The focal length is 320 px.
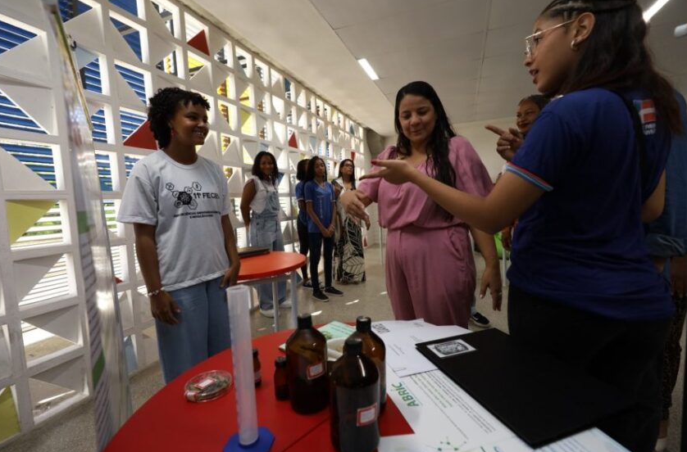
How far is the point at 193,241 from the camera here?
4.35ft

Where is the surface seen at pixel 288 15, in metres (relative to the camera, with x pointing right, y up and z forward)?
(-0.46, 1.75, 2.66)

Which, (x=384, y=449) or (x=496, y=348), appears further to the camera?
(x=496, y=348)

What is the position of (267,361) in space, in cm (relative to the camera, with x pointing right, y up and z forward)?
(-19, -34, 81)

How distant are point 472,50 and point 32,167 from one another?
3.72 metres

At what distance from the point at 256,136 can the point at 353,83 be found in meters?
1.66

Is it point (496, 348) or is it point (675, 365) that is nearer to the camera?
point (496, 348)

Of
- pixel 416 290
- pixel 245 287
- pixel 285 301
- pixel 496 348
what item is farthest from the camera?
pixel 285 301

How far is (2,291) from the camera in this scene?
5.05 feet

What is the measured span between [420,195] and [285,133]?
3194mm

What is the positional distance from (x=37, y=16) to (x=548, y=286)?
2502mm

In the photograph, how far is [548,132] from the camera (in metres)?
0.64

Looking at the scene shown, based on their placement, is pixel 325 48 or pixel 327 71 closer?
pixel 325 48

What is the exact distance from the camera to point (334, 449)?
1.72 ft

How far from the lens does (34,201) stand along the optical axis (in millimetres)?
1634

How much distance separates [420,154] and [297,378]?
36.8 inches

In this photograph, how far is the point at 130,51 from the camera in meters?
2.13

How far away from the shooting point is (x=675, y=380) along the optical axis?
145 cm

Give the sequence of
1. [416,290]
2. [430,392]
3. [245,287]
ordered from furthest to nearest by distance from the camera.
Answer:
[416,290]
[430,392]
[245,287]

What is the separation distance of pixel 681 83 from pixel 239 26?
6098 millimetres

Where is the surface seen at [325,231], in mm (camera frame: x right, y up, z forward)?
(-208, -59, 3623)

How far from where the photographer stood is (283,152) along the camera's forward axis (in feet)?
13.0

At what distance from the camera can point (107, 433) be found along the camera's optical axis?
1.81 ft
